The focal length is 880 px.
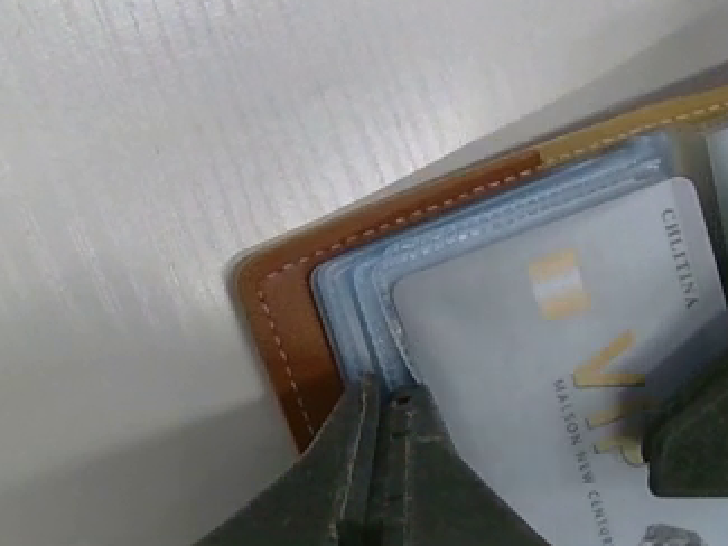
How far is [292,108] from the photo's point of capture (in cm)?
14.2

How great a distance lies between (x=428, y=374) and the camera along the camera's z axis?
0.478ft

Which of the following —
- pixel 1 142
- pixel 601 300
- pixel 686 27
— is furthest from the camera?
pixel 686 27

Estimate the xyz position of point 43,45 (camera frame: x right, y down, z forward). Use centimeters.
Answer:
(-4.4, -3.1, 12.5)

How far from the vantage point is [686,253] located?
0.15 meters

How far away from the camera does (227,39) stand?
13.5 cm

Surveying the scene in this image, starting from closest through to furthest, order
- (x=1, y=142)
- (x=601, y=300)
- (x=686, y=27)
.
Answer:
1. (x=1, y=142)
2. (x=601, y=300)
3. (x=686, y=27)

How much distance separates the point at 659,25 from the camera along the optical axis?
0.563 ft

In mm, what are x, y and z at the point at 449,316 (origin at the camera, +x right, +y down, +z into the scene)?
(14, 7, 145)

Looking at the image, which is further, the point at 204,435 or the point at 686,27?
the point at 686,27

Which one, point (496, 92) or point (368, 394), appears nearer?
point (368, 394)

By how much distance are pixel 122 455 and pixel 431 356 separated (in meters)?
0.05

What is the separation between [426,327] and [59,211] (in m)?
0.06

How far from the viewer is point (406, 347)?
14.5 cm

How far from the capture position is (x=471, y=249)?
0.477ft

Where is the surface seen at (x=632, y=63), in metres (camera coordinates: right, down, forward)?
(0.053, -0.041, 0.170)

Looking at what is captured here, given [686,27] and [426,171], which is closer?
[426,171]

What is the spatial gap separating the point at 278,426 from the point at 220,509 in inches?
0.66

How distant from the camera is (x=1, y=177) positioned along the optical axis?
0.12m

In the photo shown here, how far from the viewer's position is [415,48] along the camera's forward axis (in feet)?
0.49

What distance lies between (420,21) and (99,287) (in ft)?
0.22

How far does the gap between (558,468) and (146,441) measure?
0.228 ft

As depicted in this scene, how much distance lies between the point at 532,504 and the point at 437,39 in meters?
0.08
